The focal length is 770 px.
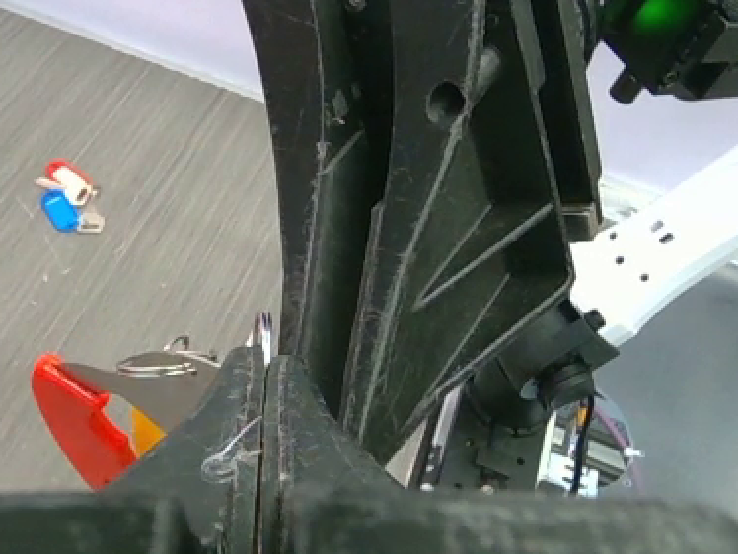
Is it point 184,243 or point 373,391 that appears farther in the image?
point 184,243

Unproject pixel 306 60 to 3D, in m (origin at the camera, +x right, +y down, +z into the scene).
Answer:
(-0.015, -0.051, 0.181)

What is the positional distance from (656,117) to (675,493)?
352 millimetres

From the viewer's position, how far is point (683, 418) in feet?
2.193

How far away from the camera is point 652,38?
26.7 centimetres

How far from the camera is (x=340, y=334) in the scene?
181 mm

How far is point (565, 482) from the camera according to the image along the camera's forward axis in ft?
1.987

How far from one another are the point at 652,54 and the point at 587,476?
16.40 inches

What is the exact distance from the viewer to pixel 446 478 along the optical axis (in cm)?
57.9

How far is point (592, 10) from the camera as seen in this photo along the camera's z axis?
0.225 meters

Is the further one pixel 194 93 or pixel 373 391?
pixel 194 93

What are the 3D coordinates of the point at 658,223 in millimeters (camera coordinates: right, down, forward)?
(179, -33, 507)

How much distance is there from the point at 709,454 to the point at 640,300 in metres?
0.226

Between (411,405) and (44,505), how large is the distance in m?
0.143

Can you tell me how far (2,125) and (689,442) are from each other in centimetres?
66.7

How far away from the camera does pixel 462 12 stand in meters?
0.160

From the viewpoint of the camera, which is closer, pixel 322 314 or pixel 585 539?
pixel 585 539

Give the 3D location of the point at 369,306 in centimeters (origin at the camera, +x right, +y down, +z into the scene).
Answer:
(0.0, 0.6, 16.7)

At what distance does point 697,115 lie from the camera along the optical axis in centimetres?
75.6

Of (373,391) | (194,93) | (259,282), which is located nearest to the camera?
(373,391)

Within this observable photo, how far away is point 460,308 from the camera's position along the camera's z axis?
18.7 centimetres

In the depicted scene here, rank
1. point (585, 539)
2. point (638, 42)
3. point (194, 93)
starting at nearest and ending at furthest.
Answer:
point (585, 539), point (638, 42), point (194, 93)

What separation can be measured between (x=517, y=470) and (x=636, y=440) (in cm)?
11.5
